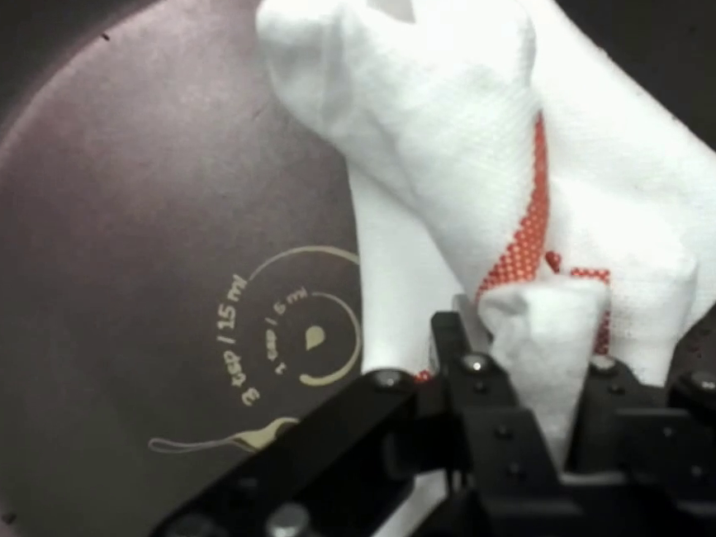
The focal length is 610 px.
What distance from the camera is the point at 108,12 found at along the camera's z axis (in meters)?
0.20

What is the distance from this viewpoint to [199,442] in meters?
0.20

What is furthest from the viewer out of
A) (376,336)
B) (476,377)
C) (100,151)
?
(100,151)

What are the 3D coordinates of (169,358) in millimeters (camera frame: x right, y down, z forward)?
(-60, 29, 197)

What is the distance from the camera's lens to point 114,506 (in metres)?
0.20

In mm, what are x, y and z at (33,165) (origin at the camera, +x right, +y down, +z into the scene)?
(-104, -33, 200)

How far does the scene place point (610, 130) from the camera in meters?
0.14

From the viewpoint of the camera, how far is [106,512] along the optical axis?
0.20m

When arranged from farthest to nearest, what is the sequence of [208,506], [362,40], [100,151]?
[100,151]
[362,40]
[208,506]

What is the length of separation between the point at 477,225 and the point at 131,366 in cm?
12.2

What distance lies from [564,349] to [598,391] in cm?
1.1

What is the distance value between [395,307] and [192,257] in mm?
71

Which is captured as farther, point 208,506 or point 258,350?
point 258,350

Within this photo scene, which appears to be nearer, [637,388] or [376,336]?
[637,388]

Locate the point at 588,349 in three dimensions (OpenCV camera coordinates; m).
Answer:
(0.049, 0.017, 0.127)

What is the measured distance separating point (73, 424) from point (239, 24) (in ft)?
0.45

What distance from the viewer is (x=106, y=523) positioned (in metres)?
0.20

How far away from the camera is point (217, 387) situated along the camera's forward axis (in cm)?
19.6

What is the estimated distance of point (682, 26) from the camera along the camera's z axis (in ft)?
0.53

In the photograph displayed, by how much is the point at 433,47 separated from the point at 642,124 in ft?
0.18

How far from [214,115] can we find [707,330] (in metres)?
0.16

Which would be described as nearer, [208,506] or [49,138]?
[208,506]

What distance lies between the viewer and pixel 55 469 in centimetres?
20.1
